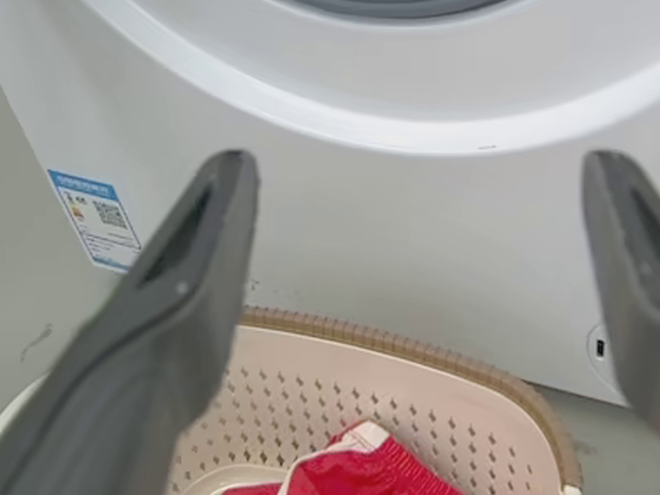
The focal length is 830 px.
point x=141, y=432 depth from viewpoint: 0.081 meters.
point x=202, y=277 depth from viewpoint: 0.092 meters.
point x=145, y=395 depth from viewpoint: 0.083 meters.
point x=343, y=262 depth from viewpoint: 0.597 meters.
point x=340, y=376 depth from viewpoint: 0.540 meters.
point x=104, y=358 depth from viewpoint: 0.084 meters.
